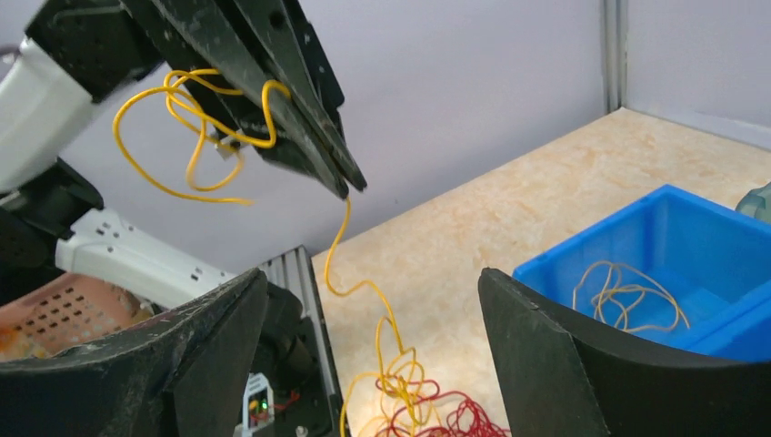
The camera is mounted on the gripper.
Robot, how far forward along the gripper's axis is the blue bin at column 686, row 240 from your fingertips? Roughly is fine. Tell me briefly. Around 179 mm forward.
Quick one: lateral offset from the jaws to the blue bin? Roughly is fine. Tell me briefly. Roughly 337 mm right for the blue bin.
